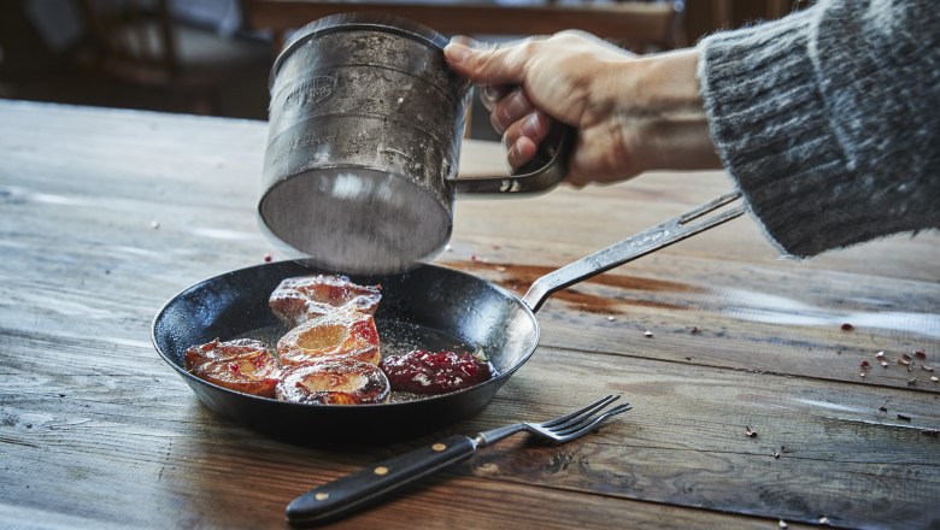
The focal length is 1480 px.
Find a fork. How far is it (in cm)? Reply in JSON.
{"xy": [433, 463], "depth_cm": 72.5}
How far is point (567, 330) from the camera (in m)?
0.932
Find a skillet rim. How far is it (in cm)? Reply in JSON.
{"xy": [346, 407], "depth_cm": 72.5}
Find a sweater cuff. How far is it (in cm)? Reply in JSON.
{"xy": [773, 128], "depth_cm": 76.0}
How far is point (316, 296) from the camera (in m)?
0.902
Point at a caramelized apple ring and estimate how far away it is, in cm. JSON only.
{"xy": [334, 383], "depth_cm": 78.5}
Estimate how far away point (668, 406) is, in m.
0.829
